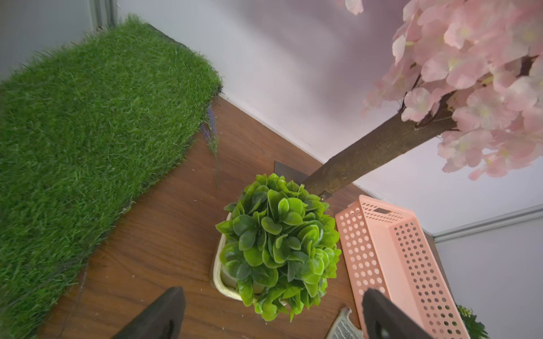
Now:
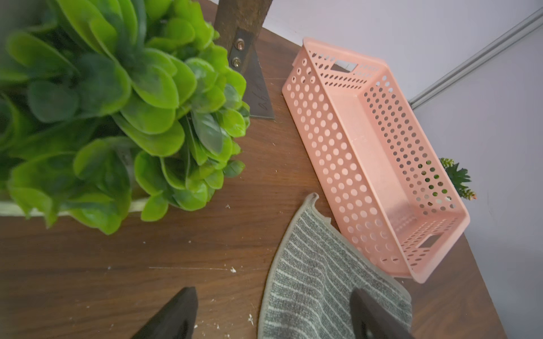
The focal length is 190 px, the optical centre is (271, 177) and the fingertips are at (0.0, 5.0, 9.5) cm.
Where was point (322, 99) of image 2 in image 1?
[364, 232]
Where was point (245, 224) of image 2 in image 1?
[300, 321]
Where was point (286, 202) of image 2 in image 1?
[328, 310]
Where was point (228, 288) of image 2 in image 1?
out of view
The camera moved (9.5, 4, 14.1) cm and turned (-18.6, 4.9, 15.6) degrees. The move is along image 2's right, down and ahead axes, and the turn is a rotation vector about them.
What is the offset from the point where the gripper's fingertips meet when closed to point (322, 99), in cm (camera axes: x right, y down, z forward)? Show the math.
Same point in image 1: (364, 232)
Lens distortion: small, but non-square pixels can throw off triangulation
Depth by eye ≈ 27.6 cm
Right of the camera ≈ 7.4 cm
Down from the camera ≈ -10.6 cm
From the fingertips = (right, down, depth) − fingertips = (7.4, -10.6, 27.6) − (0.0, 5.0, 9.5) = (7.4, -15.6, 18.1) cm
Between the fingers? no
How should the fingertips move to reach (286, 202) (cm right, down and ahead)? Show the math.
Same point in image 1: (328, 310)
Lens distortion: small
Corrected for the turn = (328, 310) rotated by (18.6, -4.9, -15.6) degrees = (325, 217)
Disparity in x = 325 − 286 = 39 px
Pixels from centre = 325 − 271 = 54 px
Depth = (focal length × move right − pixels from centre × move ahead) ÷ disparity = (190 × 9.5 − 54 × 14.1) ÷ 39 = (1805 − 761.4) ÷ 39 = 1043.6 ÷ 39 = 26.8 cm
Right of the camera = (x − centre x) × depth ÷ focal length = (286 − 271) × 26.8 ÷ 190 = 2.1 cm
Down from the camera = (y − centre y) × depth ÷ focal length = (202 − 177) × 26.8 ÷ 190 = 3.5 cm
From the fingertips = (right, down, depth) − fingertips = (2.1, 3.5, 26.8) − (0.0, 5.0, 9.5) = (2.1, -1.5, 17.3) cm
Between the fingers? no
